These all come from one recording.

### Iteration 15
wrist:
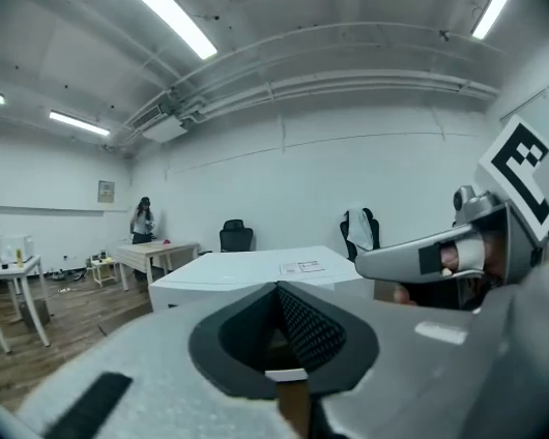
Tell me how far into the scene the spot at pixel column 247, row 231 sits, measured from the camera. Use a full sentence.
The spot at pixel column 247, row 231 appears at a camera distance of 2.22m.

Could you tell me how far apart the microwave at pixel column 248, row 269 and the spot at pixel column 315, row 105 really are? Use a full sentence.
The distance from the microwave at pixel column 248, row 269 to the spot at pixel column 315, row 105 is 2.60m.

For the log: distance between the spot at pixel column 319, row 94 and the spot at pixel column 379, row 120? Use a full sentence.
The actual distance between the spot at pixel column 319, row 94 and the spot at pixel column 379, row 120 is close to 1.01m.

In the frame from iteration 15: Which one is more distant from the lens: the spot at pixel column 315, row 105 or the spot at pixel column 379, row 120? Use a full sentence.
When the spot at pixel column 315, row 105 and the spot at pixel column 379, row 120 are compared by camera distance, the farther is the spot at pixel column 315, row 105.

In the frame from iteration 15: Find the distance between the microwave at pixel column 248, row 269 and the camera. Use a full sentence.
Measured from the camera, the microwave at pixel column 248, row 269 is 0.36m away.


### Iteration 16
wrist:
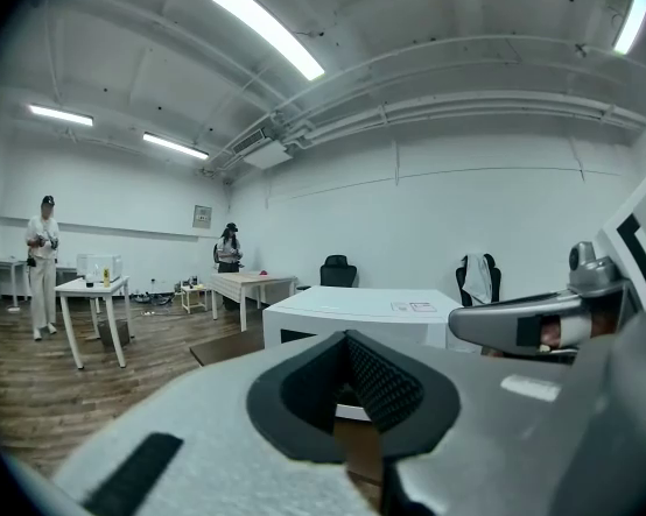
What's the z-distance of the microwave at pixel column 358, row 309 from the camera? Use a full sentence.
From the viewpoint of this photo, the microwave at pixel column 358, row 309 is 0.37m away.

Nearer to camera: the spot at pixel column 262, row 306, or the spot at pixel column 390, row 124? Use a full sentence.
Measured from the camera, the closer of the spot at pixel column 262, row 306 and the spot at pixel column 390, row 124 is the spot at pixel column 390, row 124.

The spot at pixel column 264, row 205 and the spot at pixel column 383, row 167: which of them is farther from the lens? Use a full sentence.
Given the spot at pixel column 264, row 205 and the spot at pixel column 383, row 167, the farther one from the lens is the spot at pixel column 264, row 205.

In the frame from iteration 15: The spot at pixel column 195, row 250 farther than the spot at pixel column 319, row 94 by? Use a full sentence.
The spot at pixel column 195, row 250 sits deeper in the scene than the spot at pixel column 319, row 94, by 0.63m.

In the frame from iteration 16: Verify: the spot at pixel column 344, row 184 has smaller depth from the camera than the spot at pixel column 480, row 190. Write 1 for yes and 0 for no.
0

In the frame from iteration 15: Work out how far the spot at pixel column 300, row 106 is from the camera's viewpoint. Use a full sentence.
The z-distance from the camera to the spot at pixel column 300, row 106 is 2.09m.

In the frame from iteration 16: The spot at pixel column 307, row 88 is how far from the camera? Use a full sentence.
The spot at pixel column 307, row 88 sits 1.53m from the camera.

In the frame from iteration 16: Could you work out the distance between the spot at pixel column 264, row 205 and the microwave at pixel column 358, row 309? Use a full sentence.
The estimated distance from the microwave at pixel column 358, row 309 to the spot at pixel column 264, row 205 is 3.73m.

